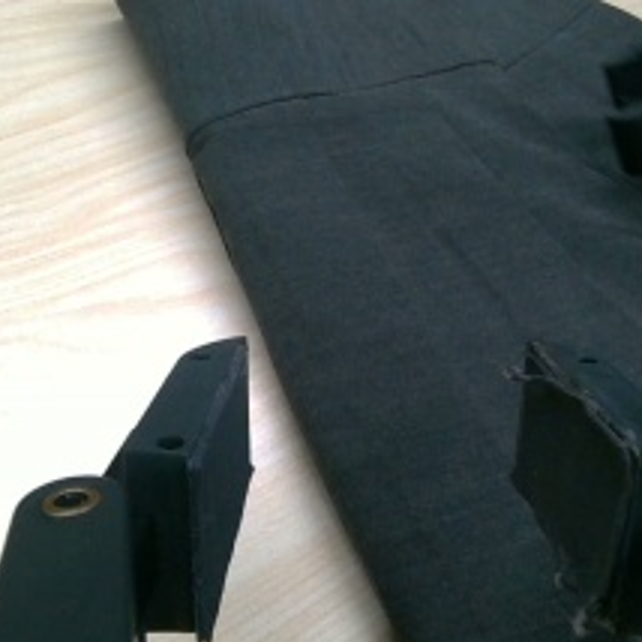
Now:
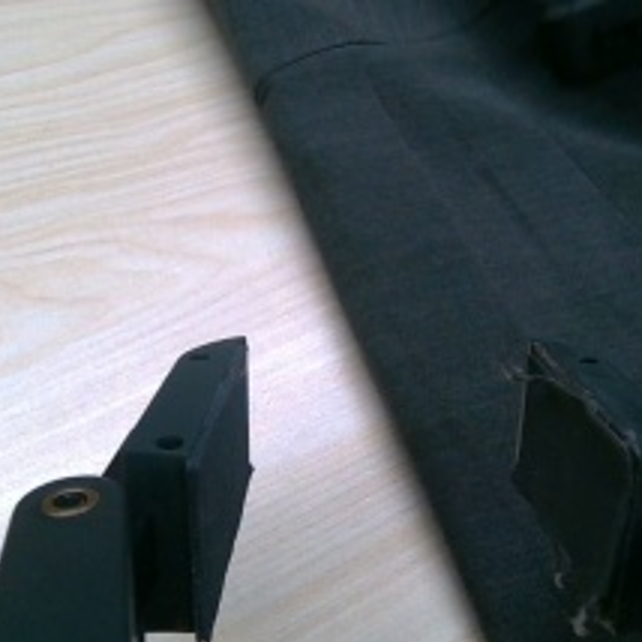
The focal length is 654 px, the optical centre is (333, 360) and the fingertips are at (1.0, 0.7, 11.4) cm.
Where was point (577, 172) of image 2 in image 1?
[541, 233]
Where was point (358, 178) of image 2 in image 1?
[311, 250]
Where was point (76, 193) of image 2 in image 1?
out of view
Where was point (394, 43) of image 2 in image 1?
[345, 92]
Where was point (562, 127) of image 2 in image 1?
[524, 185]
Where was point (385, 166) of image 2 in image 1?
[340, 237]
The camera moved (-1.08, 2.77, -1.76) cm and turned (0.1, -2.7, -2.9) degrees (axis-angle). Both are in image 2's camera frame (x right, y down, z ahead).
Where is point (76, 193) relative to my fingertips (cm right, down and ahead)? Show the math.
Match in image 1: out of view, so can't triangulate
Depth by eye ≈ 21.5 cm
Right of the camera = (x − centre x) × depth ÷ focal length = (76 − 333) × 21.5 ÷ 654 = -8.4 cm
Down from the camera = (y − centre y) × depth ÷ focal length = (193 − 360) × 21.5 ÷ 654 = -5.5 cm
From the fingertips = (right, down, depth) − fingertips = (-8.4, -5.5, 21.5) − (1.0, 0.7, 11.4) = (-9.4, -6.2, 10.1) cm
Between the fingers? no
